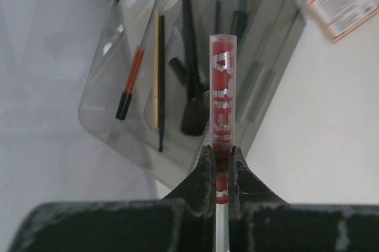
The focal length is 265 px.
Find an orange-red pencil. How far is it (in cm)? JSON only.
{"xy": [131, 82], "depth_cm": 35.4}
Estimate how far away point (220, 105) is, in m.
0.14
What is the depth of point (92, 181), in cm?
45.4
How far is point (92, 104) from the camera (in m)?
0.38
